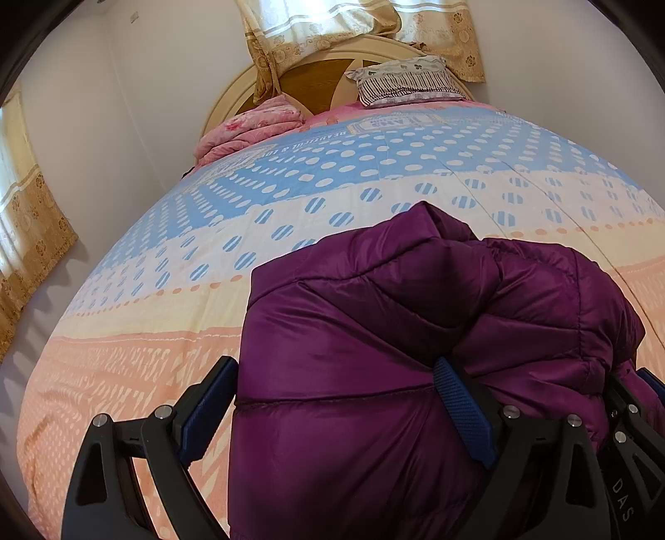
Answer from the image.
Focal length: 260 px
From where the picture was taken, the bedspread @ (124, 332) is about 25.0 cm away.
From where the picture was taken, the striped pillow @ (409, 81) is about 97.6 cm away.
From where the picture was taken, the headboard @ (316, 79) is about 116.2 cm away.
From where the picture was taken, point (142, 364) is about 20.4 cm away.
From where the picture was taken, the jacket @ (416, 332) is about 9.2 cm away.
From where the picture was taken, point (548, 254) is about 8.6 cm away.
